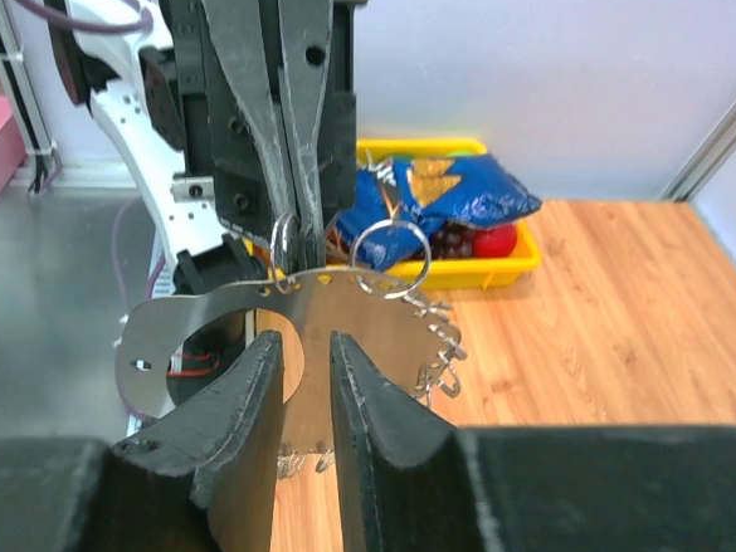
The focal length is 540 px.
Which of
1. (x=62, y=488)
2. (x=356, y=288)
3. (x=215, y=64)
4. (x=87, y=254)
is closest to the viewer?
(x=62, y=488)

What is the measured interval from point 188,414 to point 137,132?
47.7 cm

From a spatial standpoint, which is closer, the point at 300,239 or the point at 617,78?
the point at 300,239

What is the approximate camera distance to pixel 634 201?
3.009 feet

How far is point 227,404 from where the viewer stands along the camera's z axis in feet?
0.300

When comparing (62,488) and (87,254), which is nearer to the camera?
(62,488)

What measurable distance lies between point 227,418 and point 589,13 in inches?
30.65

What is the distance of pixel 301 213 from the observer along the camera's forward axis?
16.4cm

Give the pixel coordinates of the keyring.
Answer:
(428,262)

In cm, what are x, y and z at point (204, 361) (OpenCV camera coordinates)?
(-17.7, 9.2, 56.6)

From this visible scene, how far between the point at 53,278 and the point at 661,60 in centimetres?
84.9

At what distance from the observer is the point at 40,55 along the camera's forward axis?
624 mm

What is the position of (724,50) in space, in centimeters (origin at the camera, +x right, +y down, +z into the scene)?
(47.8, -30.5, 78.3)

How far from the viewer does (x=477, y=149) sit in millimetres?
830

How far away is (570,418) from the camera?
63.3cm

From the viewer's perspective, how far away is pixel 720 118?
0.873m

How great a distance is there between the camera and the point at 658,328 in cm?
74.6

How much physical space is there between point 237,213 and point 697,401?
66.6 cm
